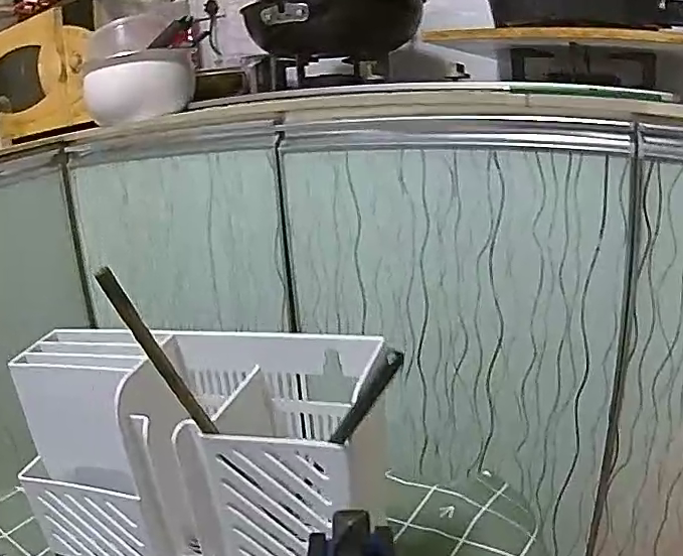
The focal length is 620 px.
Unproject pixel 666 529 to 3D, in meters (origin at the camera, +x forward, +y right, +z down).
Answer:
(0.657, 0.414, 0.297)

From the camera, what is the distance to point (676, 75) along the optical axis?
963 mm

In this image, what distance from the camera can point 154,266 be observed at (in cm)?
96.7

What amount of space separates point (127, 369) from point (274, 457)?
10.4cm

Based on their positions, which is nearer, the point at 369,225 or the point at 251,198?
the point at 369,225

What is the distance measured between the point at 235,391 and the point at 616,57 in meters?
0.807

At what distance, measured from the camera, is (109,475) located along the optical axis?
1.186ft

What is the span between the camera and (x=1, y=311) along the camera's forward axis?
0.910m

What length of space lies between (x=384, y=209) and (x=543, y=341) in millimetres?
247

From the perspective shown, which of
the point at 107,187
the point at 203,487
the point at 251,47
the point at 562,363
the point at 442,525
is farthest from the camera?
the point at 251,47

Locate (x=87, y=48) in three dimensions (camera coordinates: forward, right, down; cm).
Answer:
(94.9, -42.4, -40.8)

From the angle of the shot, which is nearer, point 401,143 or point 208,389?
point 208,389

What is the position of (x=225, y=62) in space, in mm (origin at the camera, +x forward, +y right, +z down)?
(1191, -228, -442)

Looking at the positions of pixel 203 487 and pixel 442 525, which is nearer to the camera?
pixel 203 487

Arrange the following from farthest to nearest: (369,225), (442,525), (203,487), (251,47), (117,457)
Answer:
1. (251,47)
2. (369,225)
3. (442,525)
4. (117,457)
5. (203,487)

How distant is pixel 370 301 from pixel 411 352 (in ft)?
0.274

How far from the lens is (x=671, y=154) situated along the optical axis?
22.19 inches

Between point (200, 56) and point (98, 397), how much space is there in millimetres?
1303

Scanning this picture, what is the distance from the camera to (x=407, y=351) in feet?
2.599

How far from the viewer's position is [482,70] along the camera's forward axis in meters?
1.203

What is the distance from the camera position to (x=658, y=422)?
2.084ft

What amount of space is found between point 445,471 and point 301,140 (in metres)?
0.482

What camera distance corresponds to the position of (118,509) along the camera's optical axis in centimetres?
34.6
